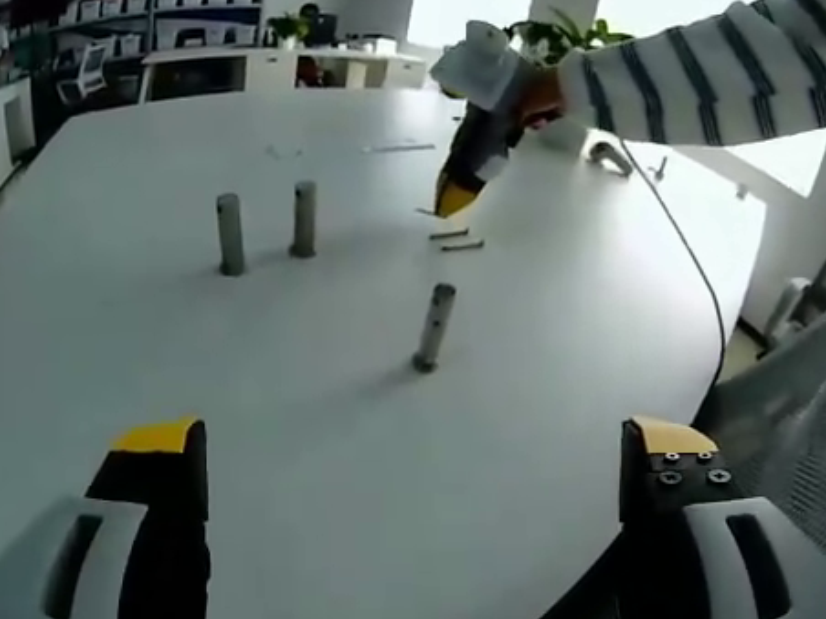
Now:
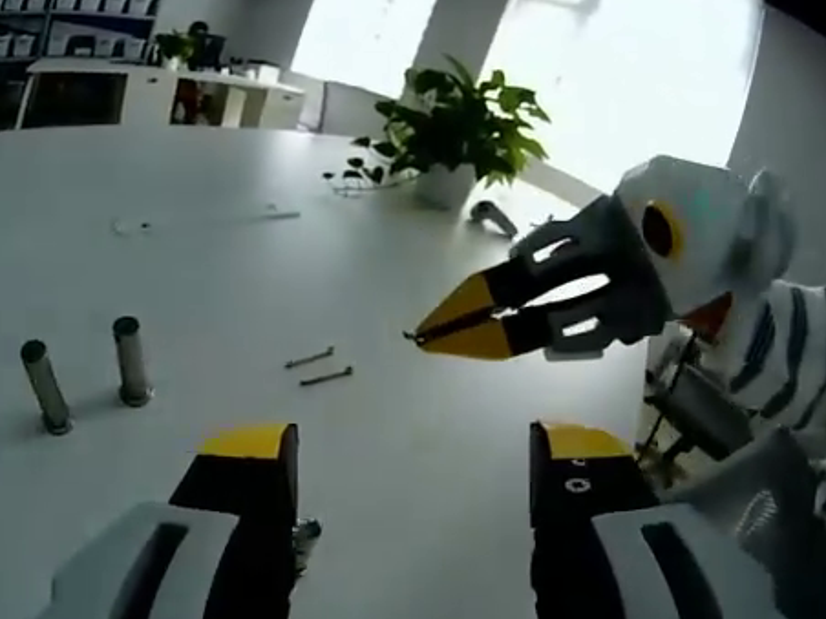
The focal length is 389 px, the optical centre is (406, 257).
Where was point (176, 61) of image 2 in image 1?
[292, 40]
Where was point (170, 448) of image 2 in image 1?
[332, 283]
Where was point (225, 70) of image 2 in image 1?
[342, 45]
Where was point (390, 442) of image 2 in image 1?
[514, 293]
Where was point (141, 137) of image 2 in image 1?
[273, 96]
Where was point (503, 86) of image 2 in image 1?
[606, 33]
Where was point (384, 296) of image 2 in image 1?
[512, 203]
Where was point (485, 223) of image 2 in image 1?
[603, 162]
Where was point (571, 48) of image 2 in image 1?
[675, 2]
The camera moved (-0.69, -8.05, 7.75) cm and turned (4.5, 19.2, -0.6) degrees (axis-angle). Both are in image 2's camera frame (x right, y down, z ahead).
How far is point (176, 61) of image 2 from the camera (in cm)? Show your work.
Same point in image 1: (292, 40)
Lens distortion: too large to triangulate
Estimated depth ≈ 245.5 cm
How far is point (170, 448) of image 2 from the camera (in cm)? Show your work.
Same point in image 1: (332, 283)
Lens distortion: too large to triangulate
Estimated depth ≈ 19.5 cm
